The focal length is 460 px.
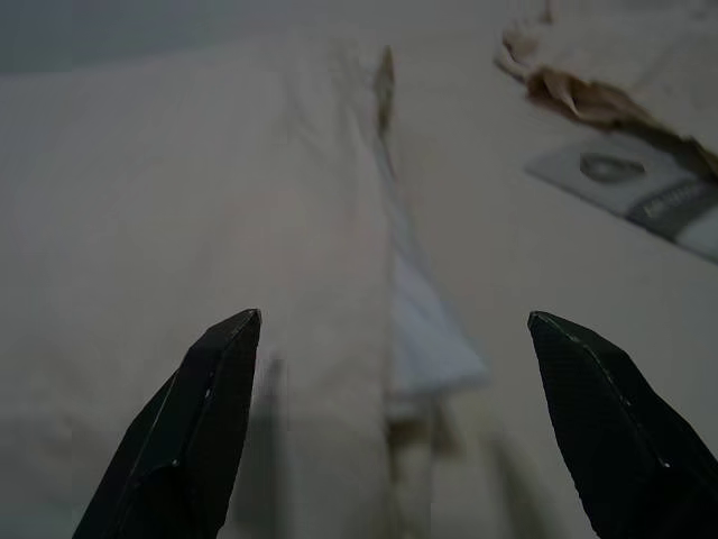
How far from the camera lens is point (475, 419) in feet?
0.66

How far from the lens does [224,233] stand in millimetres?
169

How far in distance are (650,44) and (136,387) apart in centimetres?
46.4

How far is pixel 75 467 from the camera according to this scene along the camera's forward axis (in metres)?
0.14

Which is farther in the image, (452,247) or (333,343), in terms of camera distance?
(452,247)

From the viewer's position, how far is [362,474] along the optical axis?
0.408ft

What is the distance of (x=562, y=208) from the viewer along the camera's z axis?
32.9 centimetres

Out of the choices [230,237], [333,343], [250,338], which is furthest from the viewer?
[230,237]

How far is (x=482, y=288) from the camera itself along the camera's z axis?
0.27 metres

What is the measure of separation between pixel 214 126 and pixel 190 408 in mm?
195

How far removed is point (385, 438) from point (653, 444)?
0.236ft

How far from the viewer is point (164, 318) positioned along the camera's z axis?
0.15 m

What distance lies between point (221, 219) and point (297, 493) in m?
0.10

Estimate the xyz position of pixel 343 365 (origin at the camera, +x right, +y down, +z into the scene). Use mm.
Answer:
(-5, 29, 127)

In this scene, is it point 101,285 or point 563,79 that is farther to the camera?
point 563,79

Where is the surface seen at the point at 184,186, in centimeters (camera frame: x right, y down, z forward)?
(-7.6, -3.3, 19.5)

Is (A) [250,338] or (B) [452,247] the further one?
(B) [452,247]

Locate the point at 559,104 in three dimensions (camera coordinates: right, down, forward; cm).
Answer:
(21.1, -16.7, 48.0)

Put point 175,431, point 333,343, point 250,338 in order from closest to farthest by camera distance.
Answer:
point 175,431, point 250,338, point 333,343

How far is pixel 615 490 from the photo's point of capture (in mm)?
75

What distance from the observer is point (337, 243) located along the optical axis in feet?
0.52

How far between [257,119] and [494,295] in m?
0.16

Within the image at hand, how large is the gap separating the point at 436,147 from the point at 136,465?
412 millimetres
